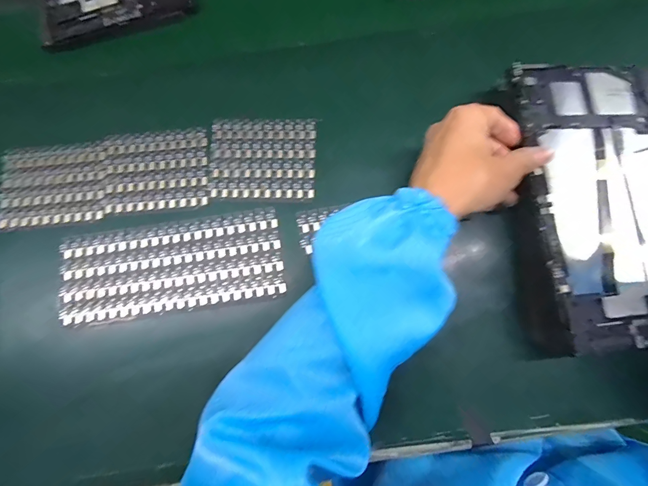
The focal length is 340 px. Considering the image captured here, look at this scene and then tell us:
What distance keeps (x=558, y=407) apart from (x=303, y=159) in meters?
0.30

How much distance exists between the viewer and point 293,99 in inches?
13.28

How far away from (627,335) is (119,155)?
46.8 centimetres

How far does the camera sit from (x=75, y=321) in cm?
30.0

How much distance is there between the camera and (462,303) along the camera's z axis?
0.985 ft

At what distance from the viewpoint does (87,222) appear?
31.7 centimetres

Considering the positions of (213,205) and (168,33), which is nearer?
(213,205)

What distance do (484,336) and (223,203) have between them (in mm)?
264

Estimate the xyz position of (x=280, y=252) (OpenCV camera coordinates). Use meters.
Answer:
(-0.040, 0.009, 0.307)

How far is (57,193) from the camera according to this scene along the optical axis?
32.5cm

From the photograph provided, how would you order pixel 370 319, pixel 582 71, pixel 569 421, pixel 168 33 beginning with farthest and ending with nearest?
1. pixel 168 33
2. pixel 582 71
3. pixel 569 421
4. pixel 370 319

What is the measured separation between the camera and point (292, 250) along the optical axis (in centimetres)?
30.7

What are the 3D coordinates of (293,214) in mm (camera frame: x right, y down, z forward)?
(-29, -26, 314)

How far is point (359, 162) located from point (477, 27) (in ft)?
0.68

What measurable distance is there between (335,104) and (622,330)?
0.31m

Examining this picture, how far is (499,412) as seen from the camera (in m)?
0.28

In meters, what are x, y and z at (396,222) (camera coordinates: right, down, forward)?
(0.047, -0.013, 0.219)

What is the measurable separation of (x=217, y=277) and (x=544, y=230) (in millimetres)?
279

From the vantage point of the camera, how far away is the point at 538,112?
11.22 inches

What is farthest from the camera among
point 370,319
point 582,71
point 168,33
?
point 168,33

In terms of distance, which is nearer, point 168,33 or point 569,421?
point 569,421

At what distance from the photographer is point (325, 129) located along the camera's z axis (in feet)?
1.08

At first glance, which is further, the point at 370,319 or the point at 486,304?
the point at 486,304
